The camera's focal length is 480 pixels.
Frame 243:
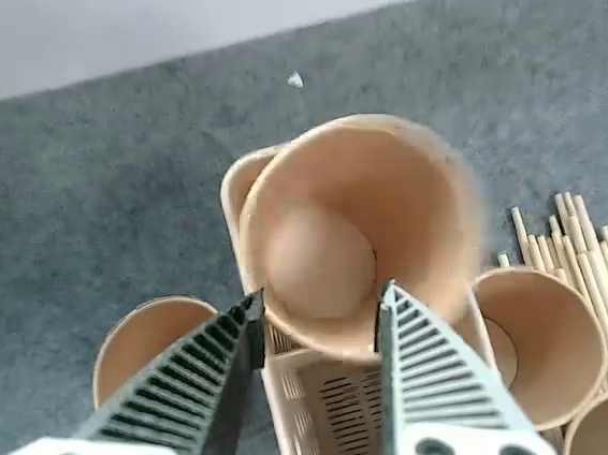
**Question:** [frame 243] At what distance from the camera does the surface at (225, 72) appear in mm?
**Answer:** 370 millimeters

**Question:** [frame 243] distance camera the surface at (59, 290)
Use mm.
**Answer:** 329 millimeters

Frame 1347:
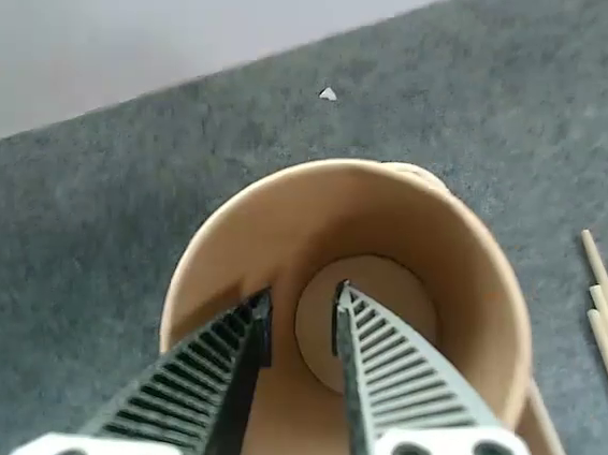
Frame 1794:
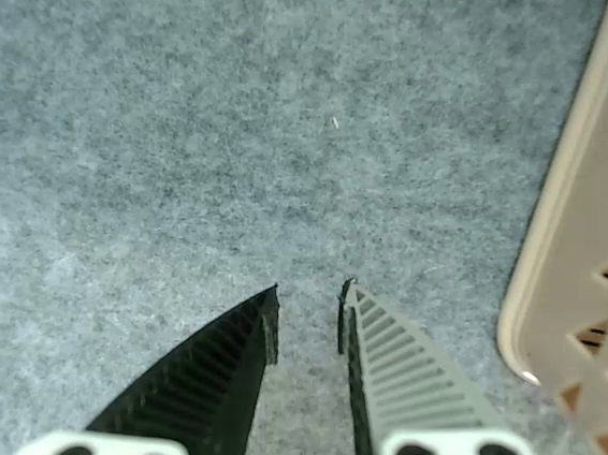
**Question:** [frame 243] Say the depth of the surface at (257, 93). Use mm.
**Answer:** 363 millimeters

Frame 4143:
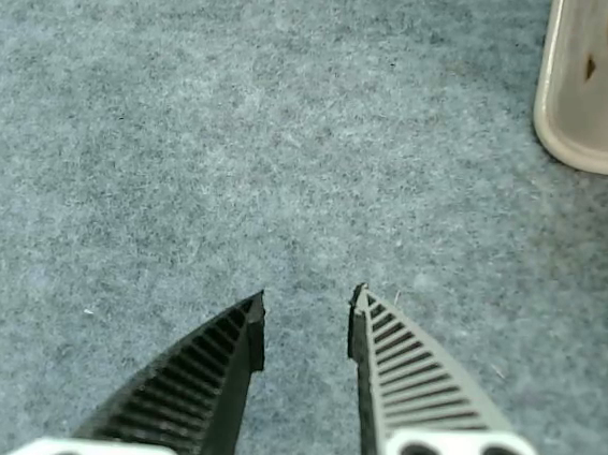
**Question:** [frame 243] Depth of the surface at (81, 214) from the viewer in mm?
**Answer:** 345 millimeters

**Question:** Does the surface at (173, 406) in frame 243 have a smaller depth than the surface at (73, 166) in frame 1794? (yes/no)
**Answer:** yes

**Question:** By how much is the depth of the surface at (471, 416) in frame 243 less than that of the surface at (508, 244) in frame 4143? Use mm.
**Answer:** 59 millimeters

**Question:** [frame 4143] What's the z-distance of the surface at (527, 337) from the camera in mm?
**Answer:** 136 millimeters

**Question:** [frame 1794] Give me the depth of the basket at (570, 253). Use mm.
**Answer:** 114 millimeters

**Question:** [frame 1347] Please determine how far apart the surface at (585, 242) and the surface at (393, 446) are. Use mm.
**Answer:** 245 millimeters

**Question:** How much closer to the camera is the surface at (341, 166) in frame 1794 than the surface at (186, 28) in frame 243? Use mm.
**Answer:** 240 millimeters

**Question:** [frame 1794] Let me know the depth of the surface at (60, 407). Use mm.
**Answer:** 146 millimeters

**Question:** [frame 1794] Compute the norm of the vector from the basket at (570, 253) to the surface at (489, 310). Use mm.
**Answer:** 30 millimeters

